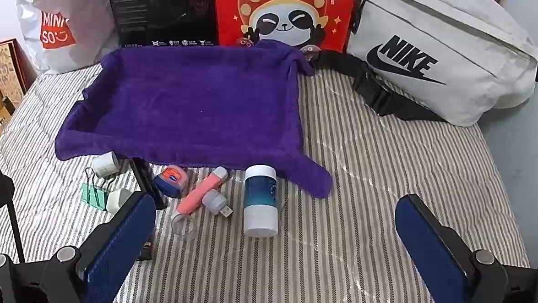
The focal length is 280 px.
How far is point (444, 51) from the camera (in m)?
0.353
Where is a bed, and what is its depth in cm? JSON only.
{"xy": [361, 283], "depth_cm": 24.6}
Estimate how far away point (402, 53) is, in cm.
40.2
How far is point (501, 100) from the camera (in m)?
0.342
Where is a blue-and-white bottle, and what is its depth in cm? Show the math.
Pixel: (260, 200)
Endpoints: (242, 201), (277, 201)
Span in pixels = 277 − 242 = 35 px
Real span ≈ 3.7 cm
Depth = focal length × real span ÷ span in pixels = 280 × 3.7 ÷ 35 = 29.6 cm
